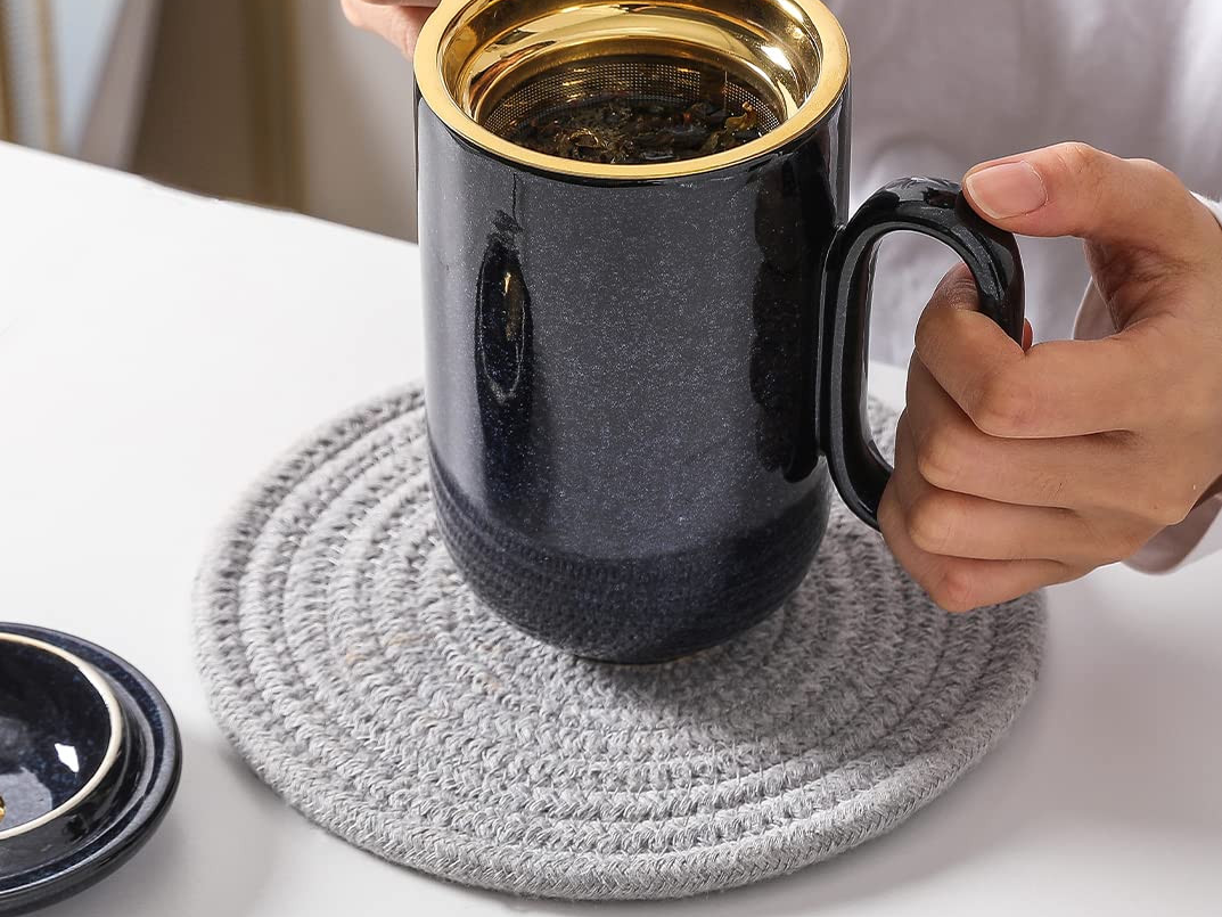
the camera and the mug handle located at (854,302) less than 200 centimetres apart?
Yes.
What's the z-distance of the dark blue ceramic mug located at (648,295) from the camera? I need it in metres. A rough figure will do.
0.66
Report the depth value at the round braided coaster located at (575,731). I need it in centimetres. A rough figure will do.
72
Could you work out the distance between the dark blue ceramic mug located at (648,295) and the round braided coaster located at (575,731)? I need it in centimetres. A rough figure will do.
11
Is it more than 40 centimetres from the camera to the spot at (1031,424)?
Yes.
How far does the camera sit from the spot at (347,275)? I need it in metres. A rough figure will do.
0.87
